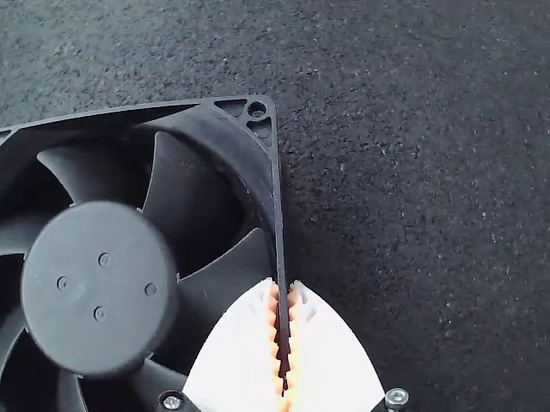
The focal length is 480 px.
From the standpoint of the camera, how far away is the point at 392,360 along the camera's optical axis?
124 mm

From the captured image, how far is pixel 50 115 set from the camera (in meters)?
0.156

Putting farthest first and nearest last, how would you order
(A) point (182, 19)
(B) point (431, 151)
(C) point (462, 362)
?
(A) point (182, 19), (B) point (431, 151), (C) point (462, 362)

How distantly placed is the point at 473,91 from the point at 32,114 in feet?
0.552

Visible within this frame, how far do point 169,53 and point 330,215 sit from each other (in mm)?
86

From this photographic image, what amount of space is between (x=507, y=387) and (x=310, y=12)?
15.3 cm

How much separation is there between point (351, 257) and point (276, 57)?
77 mm

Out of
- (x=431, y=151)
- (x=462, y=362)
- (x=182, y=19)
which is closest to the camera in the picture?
(x=462, y=362)

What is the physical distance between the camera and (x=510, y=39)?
167 mm

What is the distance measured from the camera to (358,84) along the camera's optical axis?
0.515ft

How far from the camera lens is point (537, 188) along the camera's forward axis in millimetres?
142

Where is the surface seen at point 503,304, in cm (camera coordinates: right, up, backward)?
(6.8, -2.7, -12.9)

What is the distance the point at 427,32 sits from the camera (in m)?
0.167

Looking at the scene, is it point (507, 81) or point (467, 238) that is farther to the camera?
point (507, 81)

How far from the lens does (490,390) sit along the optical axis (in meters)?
0.119

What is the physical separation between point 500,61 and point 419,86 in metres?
0.043

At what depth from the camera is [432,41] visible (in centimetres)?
16.5

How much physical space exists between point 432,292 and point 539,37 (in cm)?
13.2

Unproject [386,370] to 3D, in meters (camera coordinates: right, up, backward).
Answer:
(0.029, -0.043, -0.123)

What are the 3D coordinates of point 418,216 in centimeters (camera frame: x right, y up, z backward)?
(4.1, 0.0, -13.9)

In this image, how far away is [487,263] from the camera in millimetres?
133

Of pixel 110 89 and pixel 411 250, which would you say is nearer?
pixel 411 250

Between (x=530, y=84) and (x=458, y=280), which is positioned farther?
(x=530, y=84)
